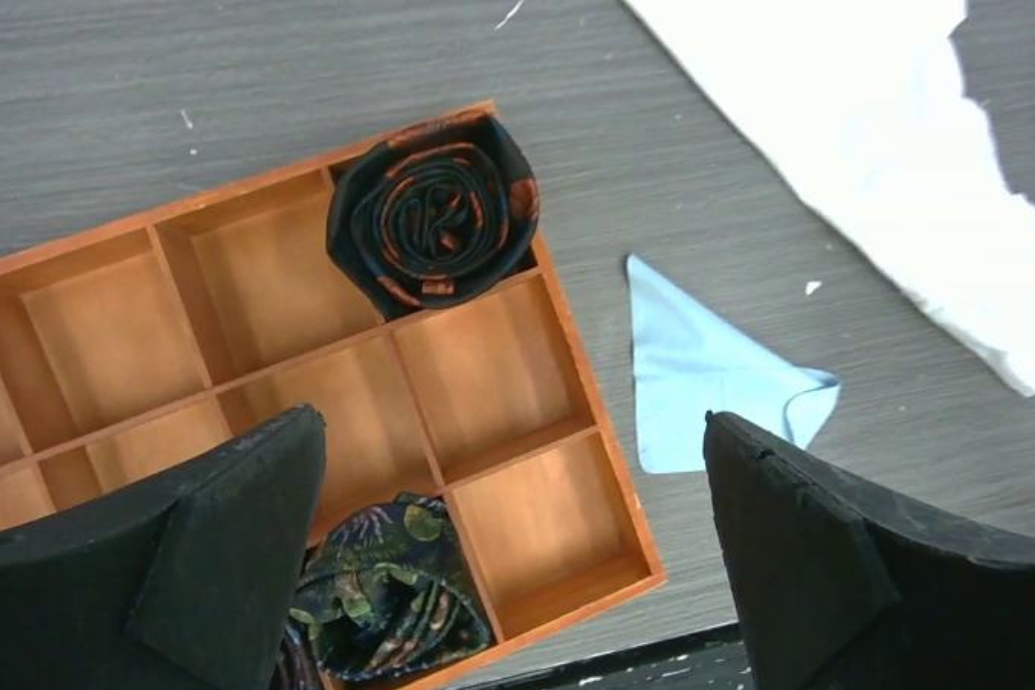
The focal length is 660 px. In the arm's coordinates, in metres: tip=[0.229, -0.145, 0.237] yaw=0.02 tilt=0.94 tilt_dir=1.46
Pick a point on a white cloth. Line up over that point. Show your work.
White cloth: pixel (812, 51)
Going straight down, the gripper lands at: (450, 394)
Offset right in the image: about 0.220 m
Offset up in the image: about 0.210 m
Image right, in the arm's axes = (cos(yaw), sin(yaw)) = (cos(0.02), sin(0.02)) = (1.000, 0.020)
Image up, in the arm's axes = (-sin(yaw), cos(yaw)) = (-0.020, 1.000)
Move = offset right * image right + offset up * image up = 0.220 * (1.000, 0.020) + 0.210 * (-0.020, 1.000) = (0.216, 0.214) m
New position = tip + move = (0.229, -0.145) + (0.216, 0.214) = (0.445, 0.069) m
Length of the move = sqrt(0.216^2 + 0.214^2) = 0.304 m
Already lined up (within 0.02 m)? 0.304 >= 0.02, so no
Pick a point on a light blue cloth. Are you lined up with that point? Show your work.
Light blue cloth: pixel (706, 371)
Going straight down, the gripper lands at: (450, 394)
Offset right in the image: about 0.149 m
Offset up in the image: about 0.013 m
Image right, in the arm's axes = (cos(yaw), sin(yaw)) = (cos(0.02), sin(0.02)) = (1.000, 0.020)
Image up, in the arm's axes = (-sin(yaw), cos(yaw)) = (-0.020, 1.000)
Move = offset right * image right + offset up * image up = 0.149 * (1.000, 0.020) + 0.013 * (-0.020, 1.000) = (0.149, 0.016) m
New position = tip + move = (0.229, -0.145) + (0.149, 0.016) = (0.378, -0.129) m
Length of the move = sqrt(0.149^2 + 0.016^2) = 0.150 m
Lined up (within 0.02 m)? 0.150 >= 0.02, so no
